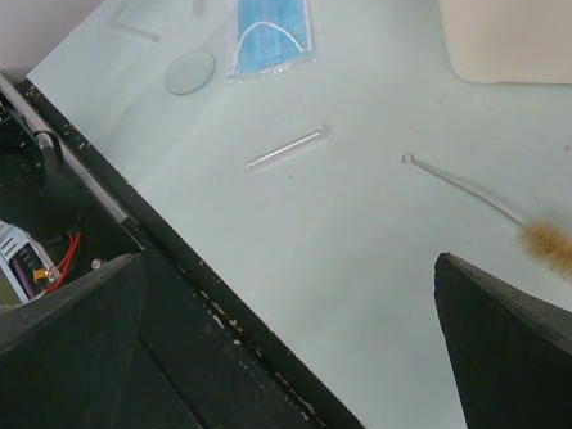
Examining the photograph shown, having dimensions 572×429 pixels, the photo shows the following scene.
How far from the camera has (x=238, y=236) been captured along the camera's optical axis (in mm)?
432

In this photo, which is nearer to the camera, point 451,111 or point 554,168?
point 554,168

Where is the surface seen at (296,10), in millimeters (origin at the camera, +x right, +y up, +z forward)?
(11, 215, 528)

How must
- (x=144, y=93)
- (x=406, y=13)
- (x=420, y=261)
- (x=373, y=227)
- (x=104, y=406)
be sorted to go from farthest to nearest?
(x=144, y=93) > (x=406, y=13) > (x=373, y=227) > (x=420, y=261) > (x=104, y=406)

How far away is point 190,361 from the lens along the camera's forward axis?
393 mm

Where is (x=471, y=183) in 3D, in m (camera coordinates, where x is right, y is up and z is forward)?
(0.141, 0.024, 0.380)

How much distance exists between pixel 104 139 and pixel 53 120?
0.332 feet

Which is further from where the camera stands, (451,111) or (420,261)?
(451,111)

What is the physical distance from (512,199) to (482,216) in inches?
0.96

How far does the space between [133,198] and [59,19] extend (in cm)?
35.9

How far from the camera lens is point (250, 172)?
1.498 ft

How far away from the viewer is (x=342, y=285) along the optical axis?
0.381 metres

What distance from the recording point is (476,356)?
4.58 inches

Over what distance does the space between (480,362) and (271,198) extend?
1.084ft

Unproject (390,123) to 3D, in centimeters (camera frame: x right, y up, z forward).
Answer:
(8.9, 7.7, 42.7)

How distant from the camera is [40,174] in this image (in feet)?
1.382

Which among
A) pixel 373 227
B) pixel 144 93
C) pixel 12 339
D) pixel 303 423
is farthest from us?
pixel 144 93

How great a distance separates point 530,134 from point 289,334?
9.39 inches

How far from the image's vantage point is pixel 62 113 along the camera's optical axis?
23.23 inches

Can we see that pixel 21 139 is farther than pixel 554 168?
Yes

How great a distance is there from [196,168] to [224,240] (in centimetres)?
8.6

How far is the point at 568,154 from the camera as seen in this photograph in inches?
14.28

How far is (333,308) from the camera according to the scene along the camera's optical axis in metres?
0.376
